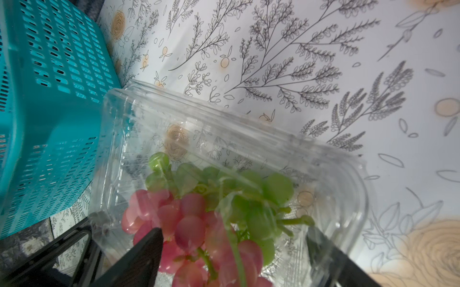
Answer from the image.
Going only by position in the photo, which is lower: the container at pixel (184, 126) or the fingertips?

The fingertips

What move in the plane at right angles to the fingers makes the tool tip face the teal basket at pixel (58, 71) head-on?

Left by 0.174 m, up by 0.078 m

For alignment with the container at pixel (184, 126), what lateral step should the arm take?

Left by 0.053 m

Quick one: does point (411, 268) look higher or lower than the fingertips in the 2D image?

Lower

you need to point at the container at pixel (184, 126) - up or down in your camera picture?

Up

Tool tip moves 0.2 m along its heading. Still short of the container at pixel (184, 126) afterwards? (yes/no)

No

